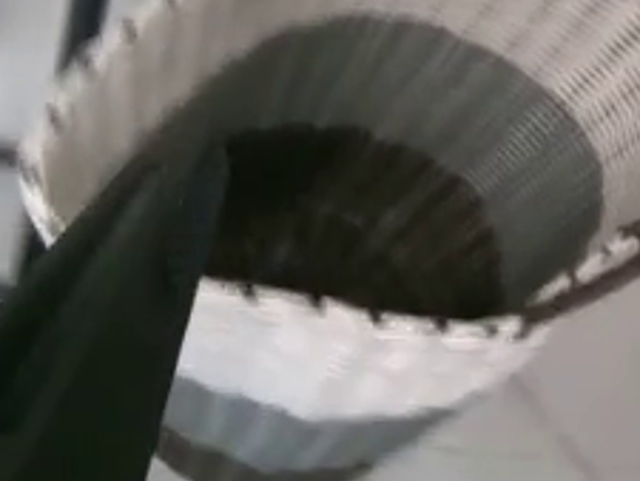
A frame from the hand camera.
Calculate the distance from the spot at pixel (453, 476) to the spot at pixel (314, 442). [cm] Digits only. 33.4
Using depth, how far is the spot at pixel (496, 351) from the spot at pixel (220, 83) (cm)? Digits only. 30.5
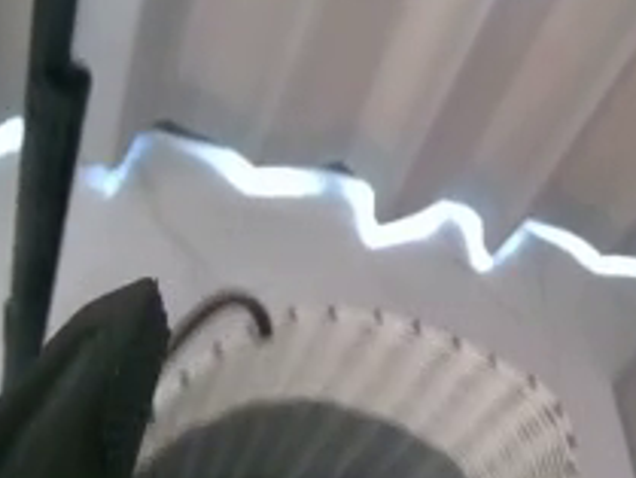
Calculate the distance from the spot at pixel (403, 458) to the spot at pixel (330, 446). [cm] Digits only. 7.4
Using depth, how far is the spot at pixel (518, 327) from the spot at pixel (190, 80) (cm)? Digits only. 59.6
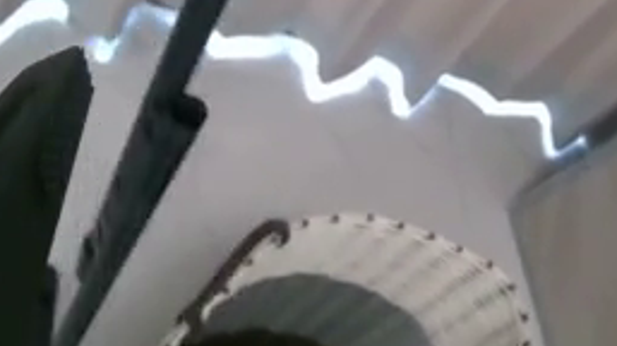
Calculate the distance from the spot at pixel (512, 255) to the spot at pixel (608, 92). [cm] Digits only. 36.5
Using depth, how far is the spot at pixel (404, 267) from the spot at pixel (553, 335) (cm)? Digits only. 63.7
